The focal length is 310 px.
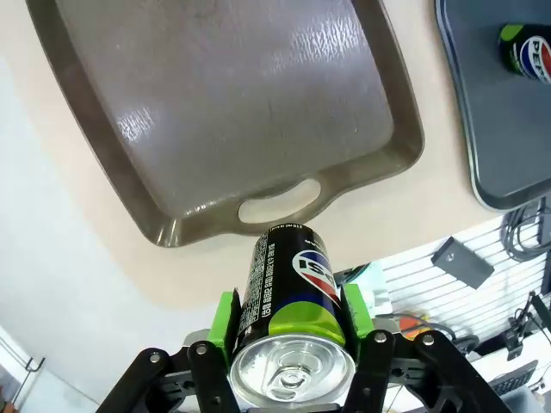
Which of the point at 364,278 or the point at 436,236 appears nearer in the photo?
the point at 436,236

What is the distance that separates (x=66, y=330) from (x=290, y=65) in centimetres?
190.3

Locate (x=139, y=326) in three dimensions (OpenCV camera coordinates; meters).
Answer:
(-0.667, 0.488, 1.296)

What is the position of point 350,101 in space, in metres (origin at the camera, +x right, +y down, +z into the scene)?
(0.060, -0.105, 0.253)

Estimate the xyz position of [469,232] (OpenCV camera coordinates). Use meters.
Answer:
(0.345, 0.019, 0.499)

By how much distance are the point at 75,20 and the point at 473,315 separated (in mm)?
882

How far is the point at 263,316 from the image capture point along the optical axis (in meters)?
0.112

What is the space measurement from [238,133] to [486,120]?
0.804ft

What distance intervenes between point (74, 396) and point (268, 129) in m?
3.375

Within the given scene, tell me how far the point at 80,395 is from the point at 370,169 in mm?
3427

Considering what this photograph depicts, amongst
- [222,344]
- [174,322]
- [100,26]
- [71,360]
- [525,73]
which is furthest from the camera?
[71,360]

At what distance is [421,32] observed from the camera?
216 millimetres

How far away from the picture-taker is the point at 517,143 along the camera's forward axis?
25.9 centimetres

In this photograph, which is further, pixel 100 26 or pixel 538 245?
pixel 538 245

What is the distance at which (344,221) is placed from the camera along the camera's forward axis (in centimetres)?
32.1

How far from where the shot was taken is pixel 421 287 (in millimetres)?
562

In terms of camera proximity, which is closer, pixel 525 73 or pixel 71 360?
pixel 525 73

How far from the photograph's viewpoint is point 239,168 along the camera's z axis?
0.955 feet

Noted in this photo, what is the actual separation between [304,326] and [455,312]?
2.171 feet

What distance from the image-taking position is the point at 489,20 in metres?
0.196

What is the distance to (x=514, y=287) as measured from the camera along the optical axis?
1.907 ft

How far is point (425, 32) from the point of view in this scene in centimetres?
21.6

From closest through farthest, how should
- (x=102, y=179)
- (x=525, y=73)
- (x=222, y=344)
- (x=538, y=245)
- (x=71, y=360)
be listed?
(x=222, y=344)
(x=525, y=73)
(x=102, y=179)
(x=538, y=245)
(x=71, y=360)
